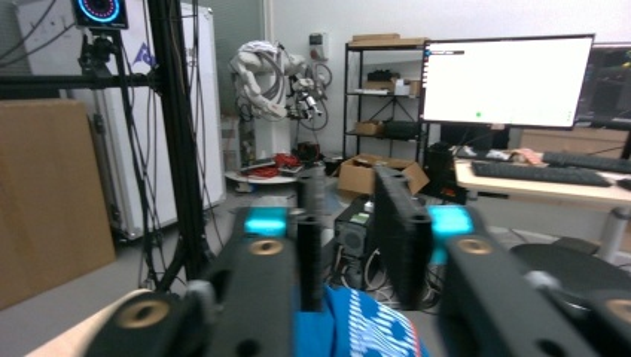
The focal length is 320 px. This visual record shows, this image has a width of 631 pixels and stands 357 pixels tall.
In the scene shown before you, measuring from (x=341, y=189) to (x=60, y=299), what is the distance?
6.300 ft

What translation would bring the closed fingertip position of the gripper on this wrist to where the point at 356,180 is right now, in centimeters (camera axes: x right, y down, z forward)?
(32.8, 0.2, 249.7)

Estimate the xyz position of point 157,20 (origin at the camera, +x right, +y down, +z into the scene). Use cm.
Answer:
(-54.4, -55.1, 110.9)

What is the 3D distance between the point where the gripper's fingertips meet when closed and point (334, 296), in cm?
10.2

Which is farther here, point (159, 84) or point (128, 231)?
point (128, 231)

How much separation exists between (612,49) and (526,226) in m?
0.812

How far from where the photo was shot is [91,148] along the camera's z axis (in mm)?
1660

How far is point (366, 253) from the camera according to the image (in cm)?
152.1

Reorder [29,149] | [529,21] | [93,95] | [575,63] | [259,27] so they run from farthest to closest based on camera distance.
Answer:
[259,27]
[529,21]
[93,95]
[29,149]
[575,63]

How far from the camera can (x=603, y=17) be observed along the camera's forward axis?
221.5cm

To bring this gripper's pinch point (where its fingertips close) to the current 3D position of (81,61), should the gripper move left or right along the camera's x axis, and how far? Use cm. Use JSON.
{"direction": "left", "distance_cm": 76.1}

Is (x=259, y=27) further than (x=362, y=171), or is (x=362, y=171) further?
(x=259, y=27)

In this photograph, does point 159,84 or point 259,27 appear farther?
point 259,27

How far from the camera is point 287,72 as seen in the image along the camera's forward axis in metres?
3.097

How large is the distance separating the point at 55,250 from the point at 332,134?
100.26 inches

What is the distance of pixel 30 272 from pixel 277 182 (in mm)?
1670

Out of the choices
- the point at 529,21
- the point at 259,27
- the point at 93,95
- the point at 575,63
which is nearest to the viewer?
the point at 575,63

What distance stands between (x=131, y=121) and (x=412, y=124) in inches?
95.70

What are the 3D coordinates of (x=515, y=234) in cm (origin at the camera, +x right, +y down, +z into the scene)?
(134.7, 36.8, 215.1)

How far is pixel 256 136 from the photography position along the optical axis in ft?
10.059

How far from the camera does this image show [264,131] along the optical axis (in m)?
3.019

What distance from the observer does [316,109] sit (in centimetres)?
297.6

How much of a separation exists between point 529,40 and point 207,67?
177.4cm

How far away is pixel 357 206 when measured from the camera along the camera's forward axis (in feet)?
5.396

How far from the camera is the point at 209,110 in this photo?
2.229 meters

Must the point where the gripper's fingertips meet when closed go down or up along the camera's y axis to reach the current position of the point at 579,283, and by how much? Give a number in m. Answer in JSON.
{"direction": "down", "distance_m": 0.270}

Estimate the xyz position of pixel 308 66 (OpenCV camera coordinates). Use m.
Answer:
(-0.059, -1.168, 3.330)
